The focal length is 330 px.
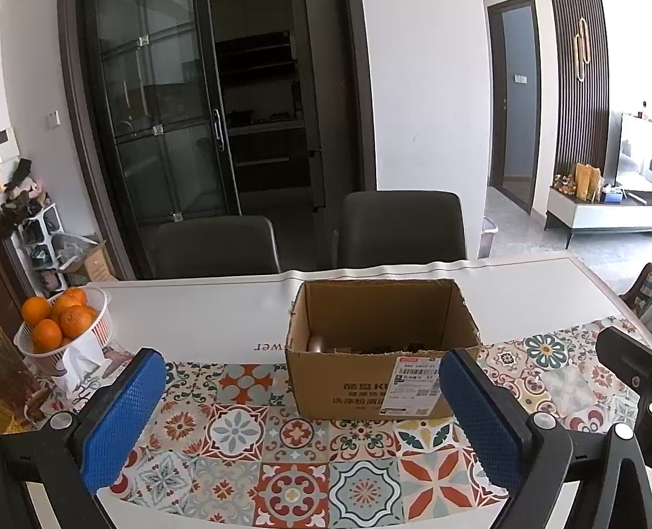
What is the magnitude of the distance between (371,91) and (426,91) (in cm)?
26.2

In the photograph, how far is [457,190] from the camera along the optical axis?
1577 mm

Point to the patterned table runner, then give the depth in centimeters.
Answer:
(306, 461), 39.3 centimeters

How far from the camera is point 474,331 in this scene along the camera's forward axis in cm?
37.5

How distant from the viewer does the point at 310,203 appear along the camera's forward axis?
10.514ft

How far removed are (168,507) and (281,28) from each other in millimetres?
3588

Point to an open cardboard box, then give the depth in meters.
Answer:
[382, 376], 0.383 meters

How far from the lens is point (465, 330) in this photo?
40.9cm

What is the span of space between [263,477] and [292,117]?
3.345 meters

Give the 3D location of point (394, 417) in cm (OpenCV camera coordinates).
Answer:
(10.0, 21.7, 43.2)

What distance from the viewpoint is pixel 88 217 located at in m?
1.565

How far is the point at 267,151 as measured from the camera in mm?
3312

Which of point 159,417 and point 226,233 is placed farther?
point 226,233

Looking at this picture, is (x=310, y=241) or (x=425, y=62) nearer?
(x=425, y=62)

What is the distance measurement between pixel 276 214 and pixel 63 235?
189.1 centimetres

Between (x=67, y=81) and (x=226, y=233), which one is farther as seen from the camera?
(x=67, y=81)

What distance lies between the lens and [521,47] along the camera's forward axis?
8.602 feet

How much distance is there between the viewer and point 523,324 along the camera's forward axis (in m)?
0.578

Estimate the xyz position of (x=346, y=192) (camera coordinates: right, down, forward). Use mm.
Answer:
(116, -391, 1784)
